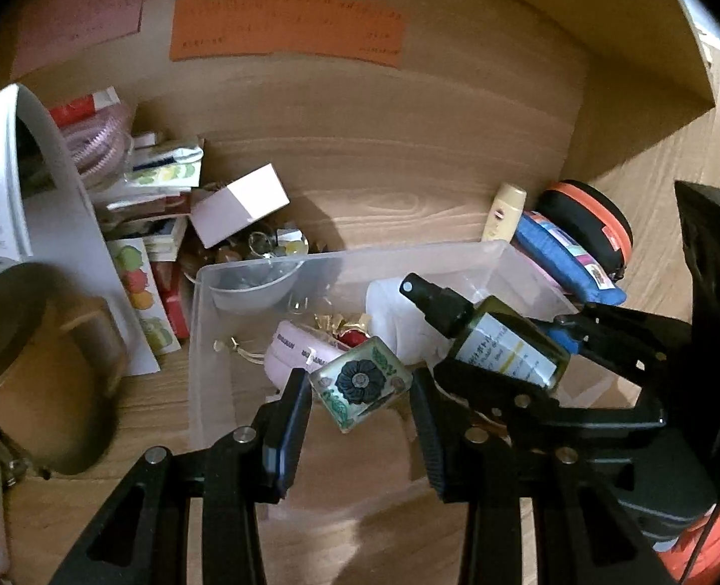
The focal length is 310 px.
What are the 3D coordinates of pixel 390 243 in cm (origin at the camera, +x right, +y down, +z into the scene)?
(3.6, -5.9, 36.7)

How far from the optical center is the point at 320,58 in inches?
8.23

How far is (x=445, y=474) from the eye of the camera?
0.066 metres

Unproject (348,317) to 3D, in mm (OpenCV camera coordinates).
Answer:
(-9, 20, 250)

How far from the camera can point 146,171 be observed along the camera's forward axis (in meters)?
0.148

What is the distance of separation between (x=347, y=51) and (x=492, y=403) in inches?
11.18

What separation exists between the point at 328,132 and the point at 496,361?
0.242 m

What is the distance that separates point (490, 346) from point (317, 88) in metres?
0.246

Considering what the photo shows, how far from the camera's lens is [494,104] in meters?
0.289

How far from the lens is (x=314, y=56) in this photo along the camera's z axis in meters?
0.206

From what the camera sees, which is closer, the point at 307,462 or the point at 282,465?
the point at 282,465

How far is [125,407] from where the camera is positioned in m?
0.165

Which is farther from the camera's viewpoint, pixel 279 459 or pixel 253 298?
pixel 253 298

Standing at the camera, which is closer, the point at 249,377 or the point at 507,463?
the point at 507,463

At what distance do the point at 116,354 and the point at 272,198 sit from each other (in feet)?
0.505

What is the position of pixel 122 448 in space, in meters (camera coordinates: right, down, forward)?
(-0.161, 0.104, 0.141)

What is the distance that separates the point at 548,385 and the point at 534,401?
0.015 meters

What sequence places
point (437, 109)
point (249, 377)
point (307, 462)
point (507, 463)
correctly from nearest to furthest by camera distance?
point (507, 463) → point (307, 462) → point (249, 377) → point (437, 109)

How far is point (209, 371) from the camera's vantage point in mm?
142

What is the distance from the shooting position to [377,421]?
0.137 meters

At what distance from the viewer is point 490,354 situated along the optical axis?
12.3 cm

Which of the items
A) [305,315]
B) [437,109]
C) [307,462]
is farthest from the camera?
[437,109]

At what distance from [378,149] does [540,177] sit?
274 millimetres
